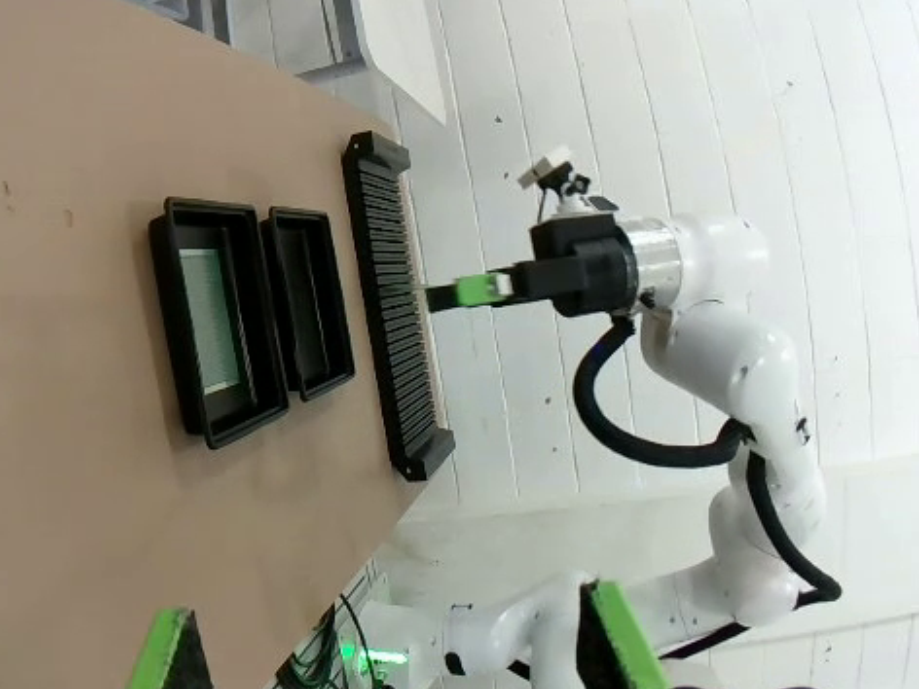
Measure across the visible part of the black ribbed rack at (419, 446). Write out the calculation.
Physical size ≈ 47.4 cm
Edge pixels: (370, 133), (426, 479)
Apparent size = √((426 - 370)² + (479 - 133)²) = 351 px
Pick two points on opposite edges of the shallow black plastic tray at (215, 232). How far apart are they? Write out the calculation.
Physical size ≈ 19.1 cm
Edge pixels: (198, 202), (240, 437)
Apparent size = √((240 - 198)² + (437 - 202)²) = 239 px
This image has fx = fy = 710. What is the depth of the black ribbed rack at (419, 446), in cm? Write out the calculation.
Distance = focal length · physical size / apparent size = 710 · 47.4 / 351 = 95.9 cm
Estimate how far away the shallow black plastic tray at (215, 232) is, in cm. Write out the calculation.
Distance = focal length · physical size / apparent size = 710 · 19.1 / 239 = 56.7 cm
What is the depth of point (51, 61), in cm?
39.5
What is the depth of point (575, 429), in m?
2.081
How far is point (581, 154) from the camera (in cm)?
196.6
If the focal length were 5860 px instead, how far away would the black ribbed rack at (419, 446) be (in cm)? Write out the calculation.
Distance = focal length · physical size / apparent size = 5860 · 47.4 / 351 = 791.4 cm
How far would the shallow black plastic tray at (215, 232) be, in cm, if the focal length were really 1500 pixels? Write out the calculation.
Distance = focal length · physical size / apparent size = 1500 · 19.1 / 239 = 119.9 cm
